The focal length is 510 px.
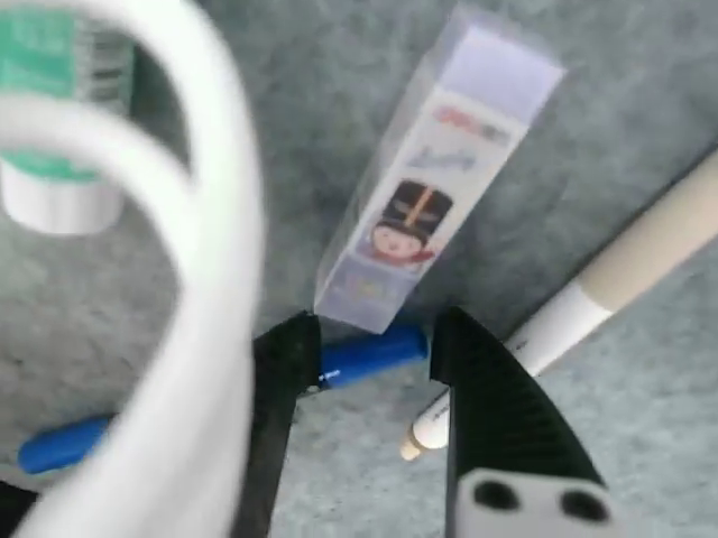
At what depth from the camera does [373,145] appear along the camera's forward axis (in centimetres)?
9.5

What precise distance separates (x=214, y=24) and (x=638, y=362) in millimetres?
121

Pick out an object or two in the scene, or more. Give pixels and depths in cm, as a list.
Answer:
- small box [432,181]: 8.1 cm

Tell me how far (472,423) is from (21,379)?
5.22 inches

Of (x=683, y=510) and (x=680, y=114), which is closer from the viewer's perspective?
(x=680, y=114)

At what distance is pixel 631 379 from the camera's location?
13.1 cm

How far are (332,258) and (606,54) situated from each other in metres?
0.058

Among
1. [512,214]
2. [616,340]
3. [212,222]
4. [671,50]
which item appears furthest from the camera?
[616,340]

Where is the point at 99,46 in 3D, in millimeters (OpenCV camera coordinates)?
(-35, -30, 71)

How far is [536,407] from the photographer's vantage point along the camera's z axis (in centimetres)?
9.5

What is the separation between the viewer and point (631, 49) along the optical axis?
0.265ft

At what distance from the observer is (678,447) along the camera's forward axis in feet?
0.486

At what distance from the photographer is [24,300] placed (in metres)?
0.129

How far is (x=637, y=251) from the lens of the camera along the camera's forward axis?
0.325 feet

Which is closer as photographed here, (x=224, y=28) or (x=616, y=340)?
(x=224, y=28)

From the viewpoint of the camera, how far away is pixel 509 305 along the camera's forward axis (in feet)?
0.386

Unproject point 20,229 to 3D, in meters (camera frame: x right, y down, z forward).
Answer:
(-0.074, -0.008, 0.114)

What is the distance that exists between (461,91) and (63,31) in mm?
54
